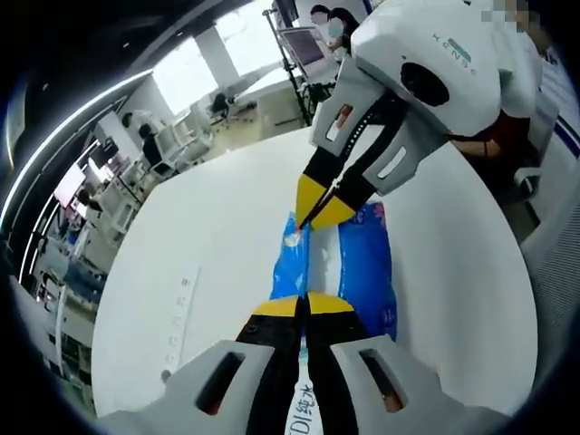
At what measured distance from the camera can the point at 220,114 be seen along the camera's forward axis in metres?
3.589

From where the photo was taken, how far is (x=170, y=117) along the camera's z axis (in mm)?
4023

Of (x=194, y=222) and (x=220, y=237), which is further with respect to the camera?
(x=194, y=222)

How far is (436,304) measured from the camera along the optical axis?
16.7 cm

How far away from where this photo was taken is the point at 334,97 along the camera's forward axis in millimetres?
103

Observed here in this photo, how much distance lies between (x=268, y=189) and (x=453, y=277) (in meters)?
0.378

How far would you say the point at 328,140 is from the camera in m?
0.118

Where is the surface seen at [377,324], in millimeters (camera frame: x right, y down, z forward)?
(48, 70, 95)

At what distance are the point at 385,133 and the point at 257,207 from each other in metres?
0.314

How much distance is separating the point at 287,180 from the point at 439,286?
34.6cm

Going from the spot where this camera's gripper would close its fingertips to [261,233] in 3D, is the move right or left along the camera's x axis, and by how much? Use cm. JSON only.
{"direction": "left", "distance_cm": 6.4}

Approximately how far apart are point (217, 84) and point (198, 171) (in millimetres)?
4509

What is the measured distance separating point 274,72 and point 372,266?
3.570m

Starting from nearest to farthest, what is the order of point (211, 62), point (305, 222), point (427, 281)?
point (305, 222)
point (427, 281)
point (211, 62)

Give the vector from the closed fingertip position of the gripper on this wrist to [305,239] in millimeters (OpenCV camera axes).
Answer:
(8, -28, 22)

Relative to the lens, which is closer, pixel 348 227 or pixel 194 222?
pixel 348 227

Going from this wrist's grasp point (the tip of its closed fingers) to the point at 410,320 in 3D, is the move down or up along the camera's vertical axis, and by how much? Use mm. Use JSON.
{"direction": "down", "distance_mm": 79}

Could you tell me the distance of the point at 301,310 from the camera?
104mm

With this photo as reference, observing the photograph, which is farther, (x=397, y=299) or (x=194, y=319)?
(x=194, y=319)

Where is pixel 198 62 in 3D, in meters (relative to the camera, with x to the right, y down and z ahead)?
(-2.465, -3.626, 3.169)

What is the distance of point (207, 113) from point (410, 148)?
453.5cm

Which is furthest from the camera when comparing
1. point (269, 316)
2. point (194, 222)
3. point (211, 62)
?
point (211, 62)

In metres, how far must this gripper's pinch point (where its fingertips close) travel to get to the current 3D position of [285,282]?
0.013

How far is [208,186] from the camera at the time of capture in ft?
1.735

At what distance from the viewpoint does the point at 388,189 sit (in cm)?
11.8

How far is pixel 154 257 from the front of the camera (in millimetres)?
402

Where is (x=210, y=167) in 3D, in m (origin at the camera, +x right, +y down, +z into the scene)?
(-0.311, -0.151, 0.620)
